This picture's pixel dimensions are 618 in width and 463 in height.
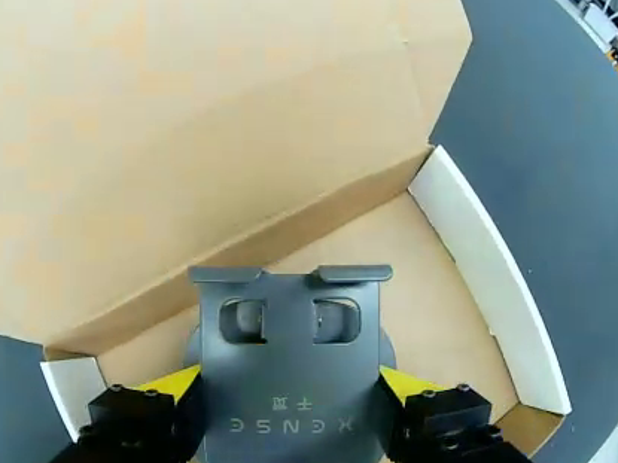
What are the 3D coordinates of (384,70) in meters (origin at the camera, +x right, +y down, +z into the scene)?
(0.027, -0.057, 0.098)

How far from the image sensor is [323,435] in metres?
0.085

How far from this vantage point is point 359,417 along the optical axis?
0.284 ft

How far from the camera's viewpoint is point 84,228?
0.269 ft

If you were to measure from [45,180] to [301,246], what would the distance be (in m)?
0.107

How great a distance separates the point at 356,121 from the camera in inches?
4.11

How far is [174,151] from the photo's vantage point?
85mm

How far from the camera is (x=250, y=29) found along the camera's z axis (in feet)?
0.256

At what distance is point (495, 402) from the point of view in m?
0.125

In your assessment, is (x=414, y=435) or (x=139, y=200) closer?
(x=414, y=435)

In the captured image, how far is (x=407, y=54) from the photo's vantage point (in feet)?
0.321

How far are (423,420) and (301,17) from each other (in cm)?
11.6

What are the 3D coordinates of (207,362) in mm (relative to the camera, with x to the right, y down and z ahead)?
(-31, 40, 87)

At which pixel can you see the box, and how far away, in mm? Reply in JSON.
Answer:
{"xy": [486, 279], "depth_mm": 124}

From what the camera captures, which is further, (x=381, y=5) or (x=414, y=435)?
(x=381, y=5)

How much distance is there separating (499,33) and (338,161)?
251 mm

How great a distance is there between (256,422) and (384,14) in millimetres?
142
